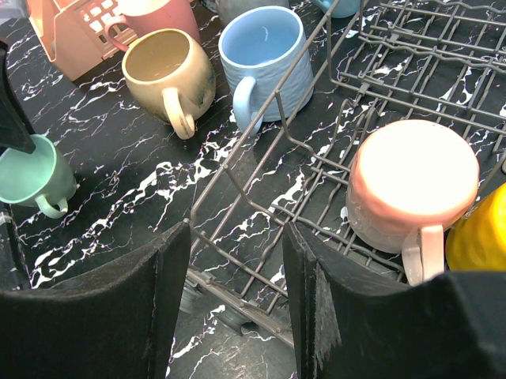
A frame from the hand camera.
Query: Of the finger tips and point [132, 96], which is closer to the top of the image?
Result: Point [132, 96].
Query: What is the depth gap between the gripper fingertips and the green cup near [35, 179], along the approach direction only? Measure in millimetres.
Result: 180 millimetres.
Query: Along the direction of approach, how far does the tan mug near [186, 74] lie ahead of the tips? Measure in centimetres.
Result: 22.8 centimetres.
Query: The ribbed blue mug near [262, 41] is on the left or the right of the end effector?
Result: Right.
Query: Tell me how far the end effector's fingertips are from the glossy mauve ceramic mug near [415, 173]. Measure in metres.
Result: 0.135 metres.
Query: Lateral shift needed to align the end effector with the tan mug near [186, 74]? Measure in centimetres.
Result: 5.9 centimetres left.
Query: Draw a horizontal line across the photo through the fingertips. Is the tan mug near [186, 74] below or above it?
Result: Above.
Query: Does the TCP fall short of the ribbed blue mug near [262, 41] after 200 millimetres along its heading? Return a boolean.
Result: True
